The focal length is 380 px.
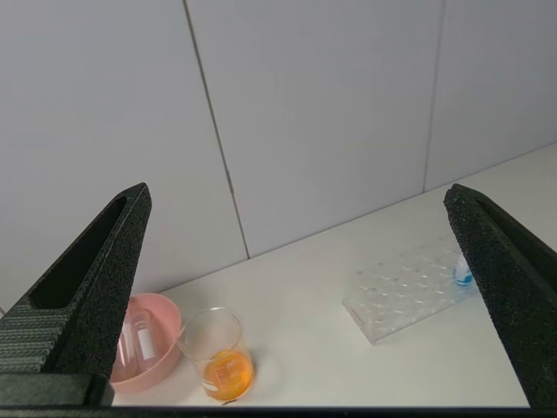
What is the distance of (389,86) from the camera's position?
0.621 metres

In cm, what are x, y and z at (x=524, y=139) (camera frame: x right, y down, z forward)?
(53.7, -15.2, 82.7)

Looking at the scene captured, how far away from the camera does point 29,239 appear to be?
0.528 meters

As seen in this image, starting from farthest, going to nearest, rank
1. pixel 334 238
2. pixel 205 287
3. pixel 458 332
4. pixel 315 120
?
1. pixel 334 238
2. pixel 205 287
3. pixel 315 120
4. pixel 458 332

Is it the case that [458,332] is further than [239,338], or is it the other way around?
[458,332]

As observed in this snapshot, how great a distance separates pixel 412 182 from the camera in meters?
0.769

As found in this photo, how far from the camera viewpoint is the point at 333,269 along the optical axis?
670 millimetres

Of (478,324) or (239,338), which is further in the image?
(478,324)

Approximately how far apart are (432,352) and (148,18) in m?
0.570

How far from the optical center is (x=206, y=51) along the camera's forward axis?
0.486 metres

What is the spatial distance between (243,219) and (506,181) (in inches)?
21.84

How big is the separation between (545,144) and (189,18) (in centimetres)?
82.6

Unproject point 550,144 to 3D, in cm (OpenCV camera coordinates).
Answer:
(62.3, -14.8, 86.7)

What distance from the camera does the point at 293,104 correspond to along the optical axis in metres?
0.575

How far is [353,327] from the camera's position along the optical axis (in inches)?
22.58

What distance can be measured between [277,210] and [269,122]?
17.0 centimetres

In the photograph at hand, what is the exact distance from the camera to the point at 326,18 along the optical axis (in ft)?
1.711

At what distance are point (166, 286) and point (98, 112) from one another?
0.334 meters

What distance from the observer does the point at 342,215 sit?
29.34 inches

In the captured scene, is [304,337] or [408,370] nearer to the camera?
[408,370]

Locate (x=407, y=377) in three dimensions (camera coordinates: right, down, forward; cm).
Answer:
(17.1, 22.3, 50.2)

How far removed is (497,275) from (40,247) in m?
0.605

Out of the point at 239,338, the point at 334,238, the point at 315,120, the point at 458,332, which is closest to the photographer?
the point at 239,338
